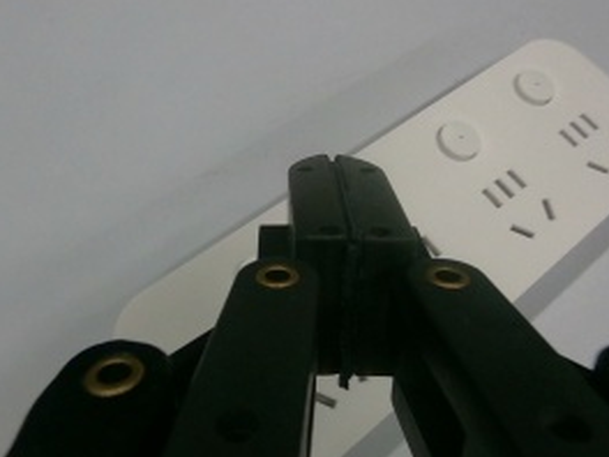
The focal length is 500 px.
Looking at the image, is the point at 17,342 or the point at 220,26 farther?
the point at 220,26

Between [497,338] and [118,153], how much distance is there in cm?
16.7

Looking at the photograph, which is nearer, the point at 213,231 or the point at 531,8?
the point at 213,231

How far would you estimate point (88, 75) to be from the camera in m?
0.21

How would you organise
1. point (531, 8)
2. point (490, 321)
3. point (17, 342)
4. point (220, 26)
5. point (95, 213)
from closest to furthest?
point (490, 321)
point (17, 342)
point (95, 213)
point (220, 26)
point (531, 8)

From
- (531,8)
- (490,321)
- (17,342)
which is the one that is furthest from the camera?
(531,8)

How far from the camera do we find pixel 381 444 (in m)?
0.16

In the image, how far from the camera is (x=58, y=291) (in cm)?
16.9

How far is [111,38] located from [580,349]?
0.743 feet

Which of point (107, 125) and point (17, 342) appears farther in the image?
point (107, 125)

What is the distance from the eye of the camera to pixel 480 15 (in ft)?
0.82

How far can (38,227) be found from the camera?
17.7cm

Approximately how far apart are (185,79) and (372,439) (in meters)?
0.16

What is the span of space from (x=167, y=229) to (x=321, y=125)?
0.252ft

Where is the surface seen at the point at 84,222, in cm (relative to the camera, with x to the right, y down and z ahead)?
(-8.0, -0.2, 18.0)

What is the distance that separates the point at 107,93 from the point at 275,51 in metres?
0.07

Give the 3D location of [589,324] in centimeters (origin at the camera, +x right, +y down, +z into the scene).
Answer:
(10.5, 3.5, 18.7)

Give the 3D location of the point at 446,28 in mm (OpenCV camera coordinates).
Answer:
(69, -97, 243)

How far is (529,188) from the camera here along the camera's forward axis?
171 millimetres

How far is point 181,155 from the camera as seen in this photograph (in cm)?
19.6

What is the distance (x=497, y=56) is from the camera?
239 millimetres

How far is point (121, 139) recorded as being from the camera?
19.6 cm

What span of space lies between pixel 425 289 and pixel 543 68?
15.8 cm
